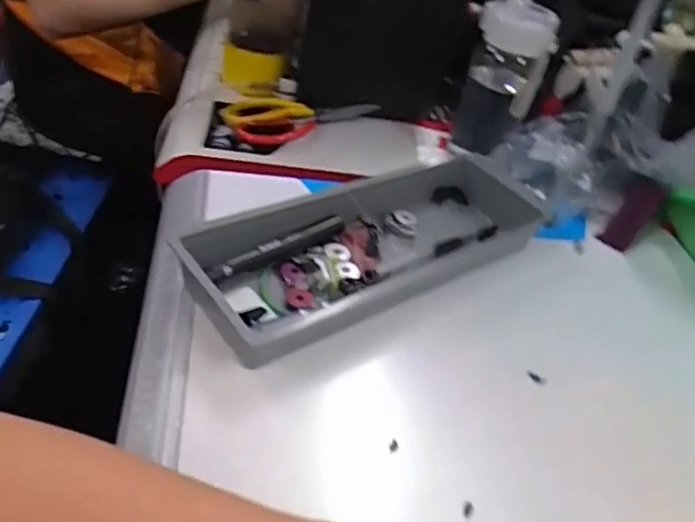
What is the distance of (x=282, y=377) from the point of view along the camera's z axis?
426mm

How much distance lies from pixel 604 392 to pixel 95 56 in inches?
37.52

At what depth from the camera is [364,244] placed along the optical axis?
52.8 cm

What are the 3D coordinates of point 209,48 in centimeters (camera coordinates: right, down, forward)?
(-17.6, -27.0, 78.3)

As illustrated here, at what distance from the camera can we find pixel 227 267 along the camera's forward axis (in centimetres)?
46.8

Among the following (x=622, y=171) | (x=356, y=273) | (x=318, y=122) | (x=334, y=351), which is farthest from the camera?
(x=318, y=122)

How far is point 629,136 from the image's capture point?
0.655 metres

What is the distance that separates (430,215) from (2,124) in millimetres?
869

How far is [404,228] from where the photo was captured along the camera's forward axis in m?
0.565

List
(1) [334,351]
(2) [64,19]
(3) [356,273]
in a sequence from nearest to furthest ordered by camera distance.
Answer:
1. (1) [334,351]
2. (3) [356,273]
3. (2) [64,19]

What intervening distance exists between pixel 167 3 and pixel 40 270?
1.365ft

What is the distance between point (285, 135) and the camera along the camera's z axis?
0.660 metres

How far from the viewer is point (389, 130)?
75.5 centimetres

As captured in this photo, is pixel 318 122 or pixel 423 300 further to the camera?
pixel 318 122

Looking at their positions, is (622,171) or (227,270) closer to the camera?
(227,270)

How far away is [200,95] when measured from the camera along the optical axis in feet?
2.451

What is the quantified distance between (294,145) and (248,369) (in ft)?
1.041

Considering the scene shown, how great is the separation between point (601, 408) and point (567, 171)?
249 mm

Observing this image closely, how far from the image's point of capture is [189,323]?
45.1 centimetres

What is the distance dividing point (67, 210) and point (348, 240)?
704 mm

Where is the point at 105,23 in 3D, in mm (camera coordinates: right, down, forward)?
(-365, -357, 925)

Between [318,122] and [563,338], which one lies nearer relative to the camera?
[563,338]

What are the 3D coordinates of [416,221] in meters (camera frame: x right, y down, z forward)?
(0.064, -0.036, 0.574)
